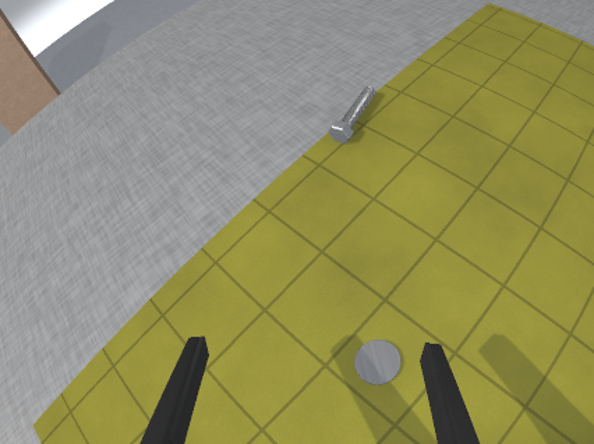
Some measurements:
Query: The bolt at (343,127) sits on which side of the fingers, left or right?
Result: right
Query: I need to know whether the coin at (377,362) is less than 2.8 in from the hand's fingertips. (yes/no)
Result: yes
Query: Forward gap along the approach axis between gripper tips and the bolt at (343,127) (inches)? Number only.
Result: 5.1
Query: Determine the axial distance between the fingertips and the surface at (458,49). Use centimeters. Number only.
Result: 20.8
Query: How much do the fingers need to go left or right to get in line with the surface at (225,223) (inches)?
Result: 2.0 left
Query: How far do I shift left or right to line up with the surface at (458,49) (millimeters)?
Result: 103 right
